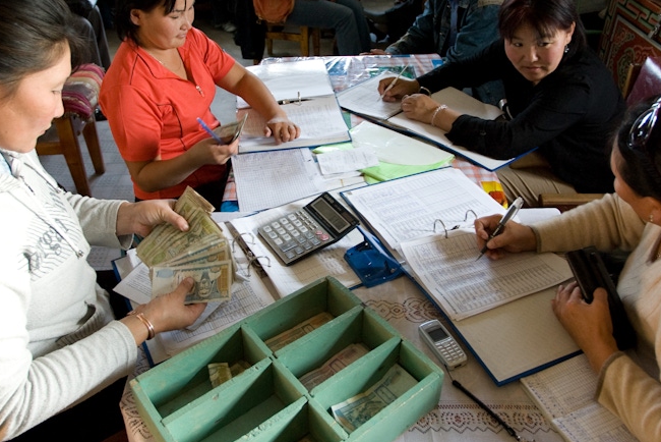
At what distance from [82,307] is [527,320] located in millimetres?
900

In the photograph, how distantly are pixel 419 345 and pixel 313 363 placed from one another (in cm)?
21

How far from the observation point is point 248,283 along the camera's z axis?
1.21 meters

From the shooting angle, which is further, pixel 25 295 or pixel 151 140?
pixel 151 140

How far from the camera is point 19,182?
1.02 m

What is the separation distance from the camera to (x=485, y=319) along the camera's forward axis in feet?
3.58

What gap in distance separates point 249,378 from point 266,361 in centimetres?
4

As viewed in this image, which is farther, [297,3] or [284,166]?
[297,3]

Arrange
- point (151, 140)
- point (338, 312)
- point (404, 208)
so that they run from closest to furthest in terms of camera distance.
point (338, 312) < point (404, 208) < point (151, 140)

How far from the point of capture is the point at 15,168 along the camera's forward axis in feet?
3.60

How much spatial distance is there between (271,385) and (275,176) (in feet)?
2.48

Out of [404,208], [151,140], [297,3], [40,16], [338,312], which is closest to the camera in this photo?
[40,16]

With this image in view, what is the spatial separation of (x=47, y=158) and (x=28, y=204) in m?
2.58

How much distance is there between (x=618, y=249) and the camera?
1.29 meters

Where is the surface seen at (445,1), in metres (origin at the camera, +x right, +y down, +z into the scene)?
(0.53, -1.01, 2.49)

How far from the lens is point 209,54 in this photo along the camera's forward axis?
77.7 inches

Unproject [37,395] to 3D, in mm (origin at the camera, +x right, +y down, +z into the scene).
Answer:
(-469, 277, 911)

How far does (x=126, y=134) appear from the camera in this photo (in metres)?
1.63

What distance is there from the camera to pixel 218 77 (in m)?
2.02

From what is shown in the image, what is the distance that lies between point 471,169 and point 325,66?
91 centimetres

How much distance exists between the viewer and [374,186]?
149 centimetres

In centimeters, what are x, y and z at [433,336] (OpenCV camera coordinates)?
(19, 21, 105)

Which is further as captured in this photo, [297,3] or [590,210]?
[297,3]
